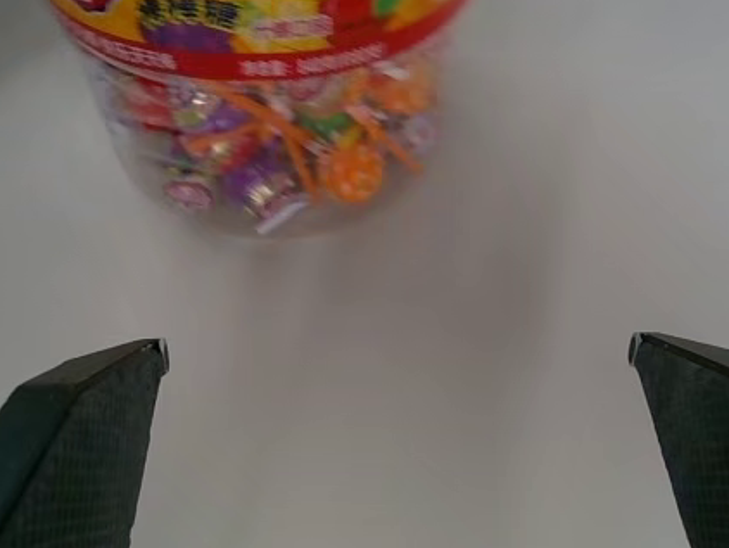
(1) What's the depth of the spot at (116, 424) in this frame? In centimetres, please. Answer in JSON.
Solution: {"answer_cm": 8.3}
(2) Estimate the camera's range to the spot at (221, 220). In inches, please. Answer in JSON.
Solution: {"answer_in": 10.9}
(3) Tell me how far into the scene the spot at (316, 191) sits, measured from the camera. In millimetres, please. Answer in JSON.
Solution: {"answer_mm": 265}
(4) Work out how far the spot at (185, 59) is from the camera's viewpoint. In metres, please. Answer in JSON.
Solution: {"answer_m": 0.203}
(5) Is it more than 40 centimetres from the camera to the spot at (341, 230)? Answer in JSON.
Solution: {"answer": false}
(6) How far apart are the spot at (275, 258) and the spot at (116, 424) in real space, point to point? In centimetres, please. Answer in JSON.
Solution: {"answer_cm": 18.7}
